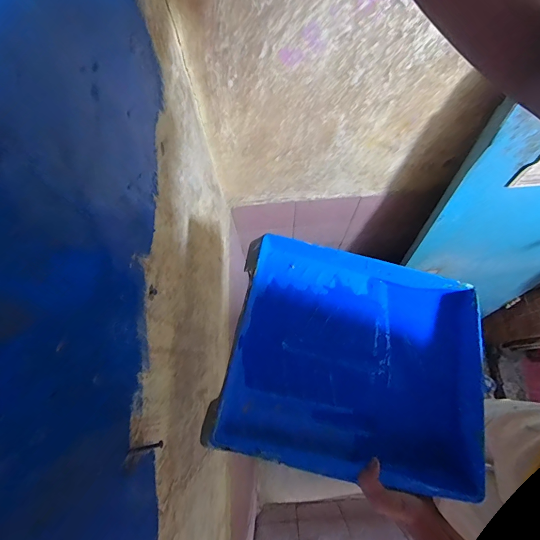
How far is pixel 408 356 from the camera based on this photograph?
1.705 ft

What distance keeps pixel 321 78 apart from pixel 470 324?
0.49 meters

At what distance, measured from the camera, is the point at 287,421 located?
1.509 ft

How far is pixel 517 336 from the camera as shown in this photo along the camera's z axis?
167.9 cm

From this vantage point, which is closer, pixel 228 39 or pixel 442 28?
pixel 442 28

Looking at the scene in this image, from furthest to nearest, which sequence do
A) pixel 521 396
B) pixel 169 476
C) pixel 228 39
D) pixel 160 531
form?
pixel 521 396
pixel 228 39
pixel 169 476
pixel 160 531

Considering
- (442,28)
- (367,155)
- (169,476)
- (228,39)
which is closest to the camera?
(442,28)

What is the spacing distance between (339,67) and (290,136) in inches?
7.53

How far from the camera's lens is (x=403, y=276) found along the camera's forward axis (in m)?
0.54

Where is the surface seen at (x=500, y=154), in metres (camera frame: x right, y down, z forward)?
(0.506, -0.253, 0.763)

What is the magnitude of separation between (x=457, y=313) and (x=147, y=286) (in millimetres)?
448

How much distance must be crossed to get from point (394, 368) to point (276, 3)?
1.838ft

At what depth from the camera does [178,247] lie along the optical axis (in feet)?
1.69

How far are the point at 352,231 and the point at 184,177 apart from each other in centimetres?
82.8

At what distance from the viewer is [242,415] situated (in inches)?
17.28

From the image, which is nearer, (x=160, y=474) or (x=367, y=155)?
(x=160, y=474)

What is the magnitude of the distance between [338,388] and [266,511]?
145.3 cm

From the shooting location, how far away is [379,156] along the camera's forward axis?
87.2cm

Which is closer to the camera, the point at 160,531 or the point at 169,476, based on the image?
the point at 160,531

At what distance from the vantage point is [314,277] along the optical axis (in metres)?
0.53

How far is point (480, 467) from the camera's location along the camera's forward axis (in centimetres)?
44.1

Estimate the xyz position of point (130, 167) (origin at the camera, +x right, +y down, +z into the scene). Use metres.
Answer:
(-0.144, -0.105, 0.358)

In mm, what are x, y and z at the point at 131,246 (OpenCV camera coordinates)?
(-139, -24, 349)
